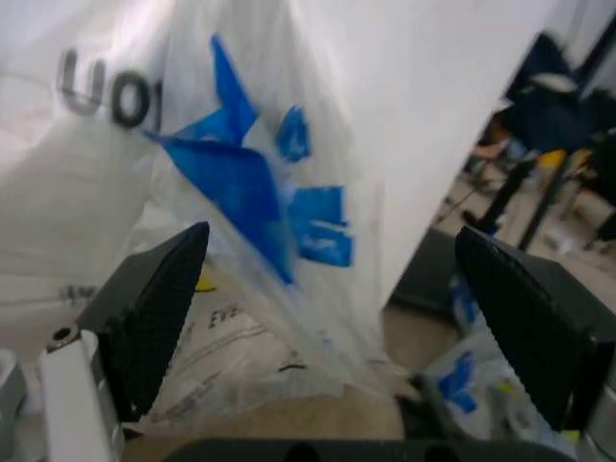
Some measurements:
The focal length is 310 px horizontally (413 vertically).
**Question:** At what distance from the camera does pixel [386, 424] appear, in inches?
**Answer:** 30.3 inches

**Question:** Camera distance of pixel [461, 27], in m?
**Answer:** 0.476 meters

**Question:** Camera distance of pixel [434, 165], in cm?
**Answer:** 62.0 centimeters

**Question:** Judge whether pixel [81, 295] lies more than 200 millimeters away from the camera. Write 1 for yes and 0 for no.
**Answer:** 1

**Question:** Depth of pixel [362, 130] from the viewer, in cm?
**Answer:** 46.9 centimeters

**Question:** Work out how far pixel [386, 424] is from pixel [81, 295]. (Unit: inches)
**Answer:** 27.5 inches

